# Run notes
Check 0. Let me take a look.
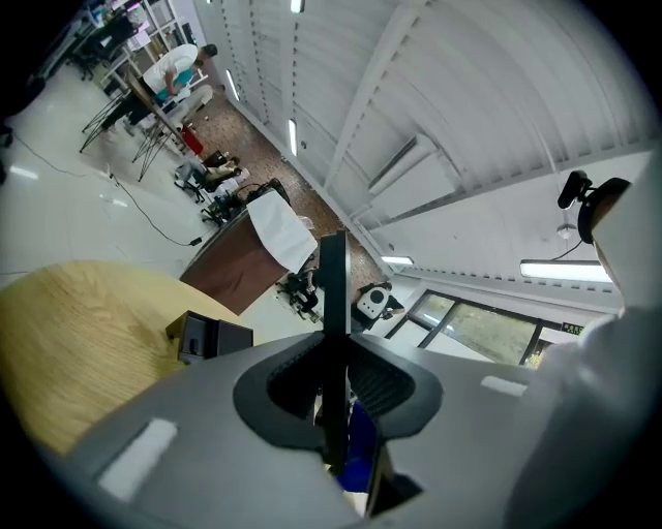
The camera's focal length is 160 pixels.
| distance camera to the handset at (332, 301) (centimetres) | 11 |
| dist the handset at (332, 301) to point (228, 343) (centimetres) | 19 |
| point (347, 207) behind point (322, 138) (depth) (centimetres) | 150 |
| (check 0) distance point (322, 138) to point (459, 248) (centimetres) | 353 |
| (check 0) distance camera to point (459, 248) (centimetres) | 222 |
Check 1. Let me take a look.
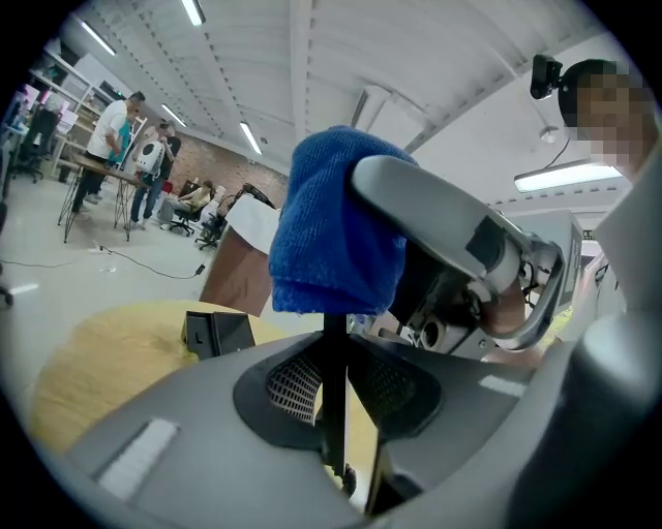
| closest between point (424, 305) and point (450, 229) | point (450, 229) |
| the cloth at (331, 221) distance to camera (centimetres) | 8 |
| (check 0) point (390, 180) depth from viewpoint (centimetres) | 214 |
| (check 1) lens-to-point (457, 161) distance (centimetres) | 157 |
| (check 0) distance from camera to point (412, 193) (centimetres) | 194 |
